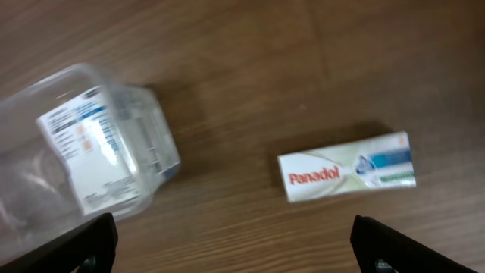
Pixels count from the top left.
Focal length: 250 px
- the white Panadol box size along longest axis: 12.1 centimetres
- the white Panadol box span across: 4.7 centimetres
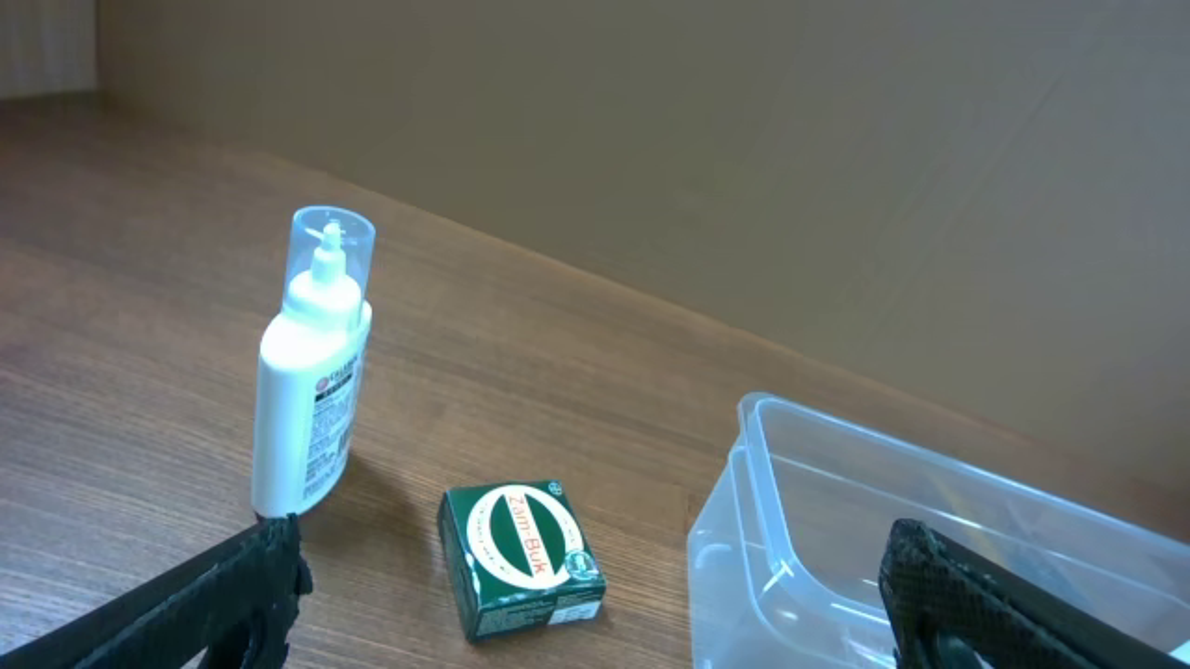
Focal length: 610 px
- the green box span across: 6.4 centimetres
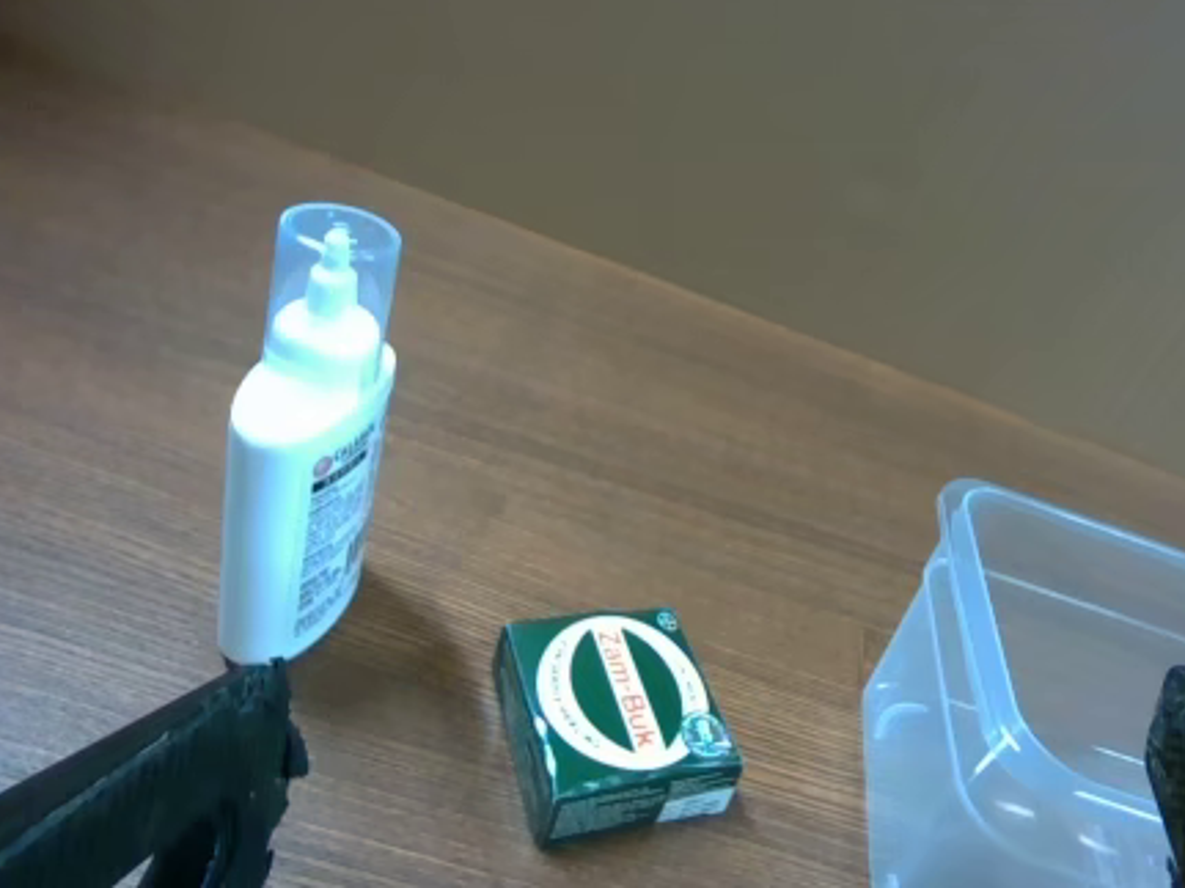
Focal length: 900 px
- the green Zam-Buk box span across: 6.4 centimetres
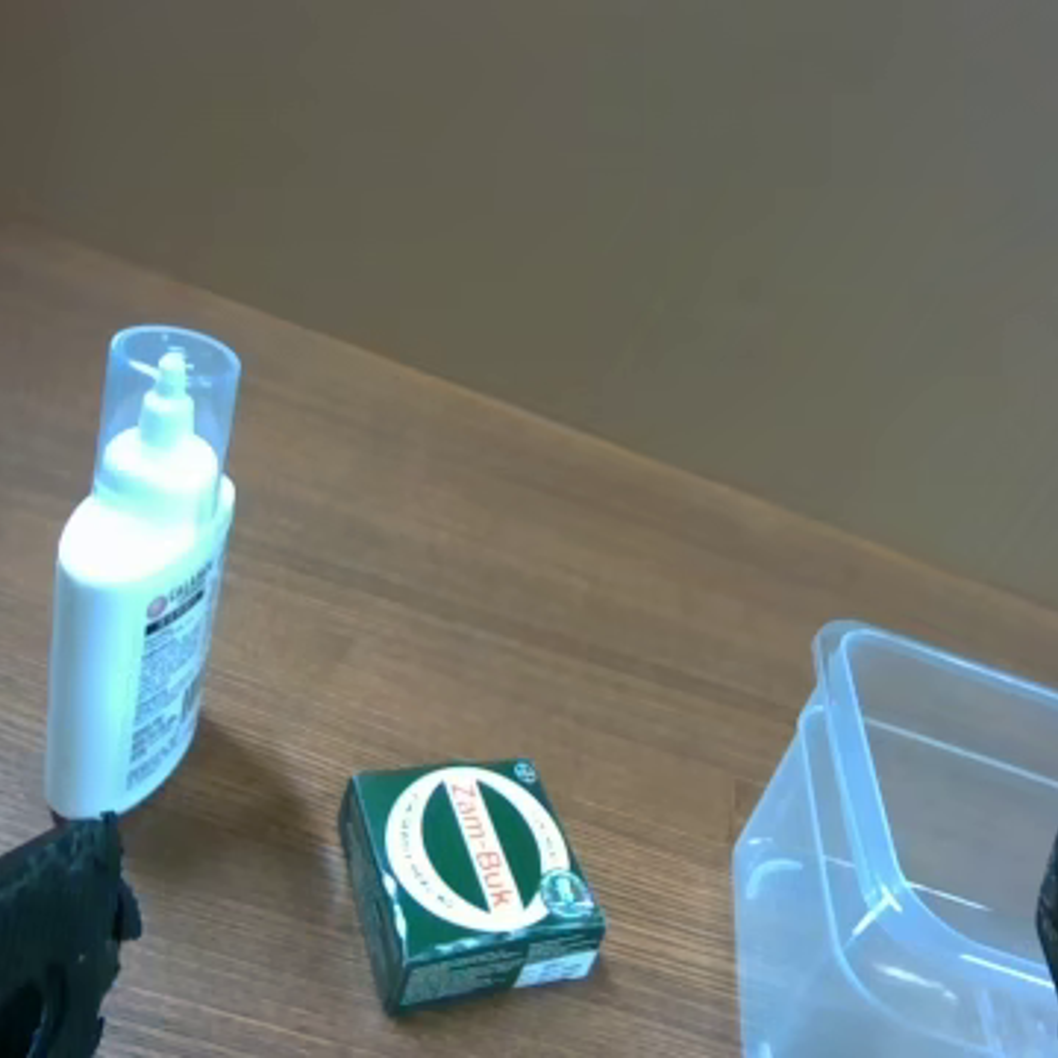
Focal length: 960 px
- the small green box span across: 6.4 centimetres
